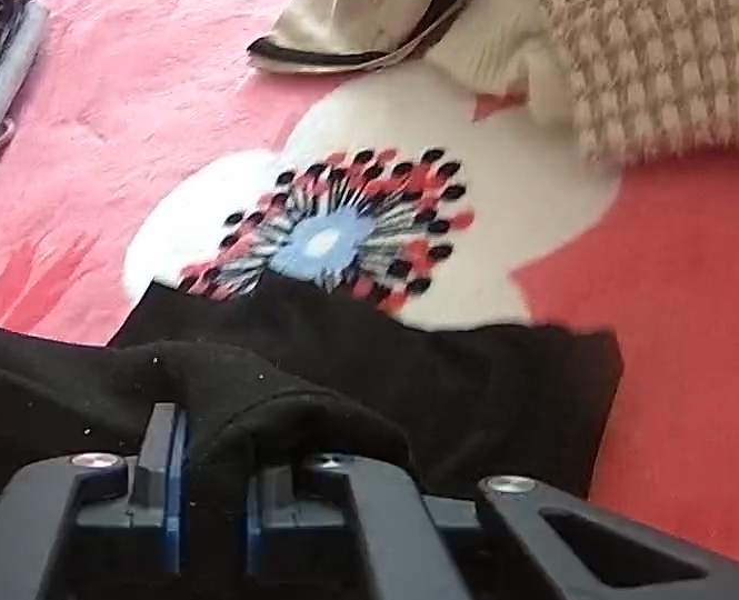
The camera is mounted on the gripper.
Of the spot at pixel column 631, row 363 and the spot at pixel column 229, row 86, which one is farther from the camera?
spot at pixel column 229, row 86
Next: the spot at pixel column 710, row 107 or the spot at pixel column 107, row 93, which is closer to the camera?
spot at pixel column 710, row 107
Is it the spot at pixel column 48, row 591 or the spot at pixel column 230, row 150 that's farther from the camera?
spot at pixel column 230, row 150
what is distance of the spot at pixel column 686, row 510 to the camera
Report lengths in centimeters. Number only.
22.6
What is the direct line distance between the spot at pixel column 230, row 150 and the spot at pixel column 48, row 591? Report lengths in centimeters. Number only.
38.7
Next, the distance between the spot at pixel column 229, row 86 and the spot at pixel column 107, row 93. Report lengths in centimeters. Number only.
11.9
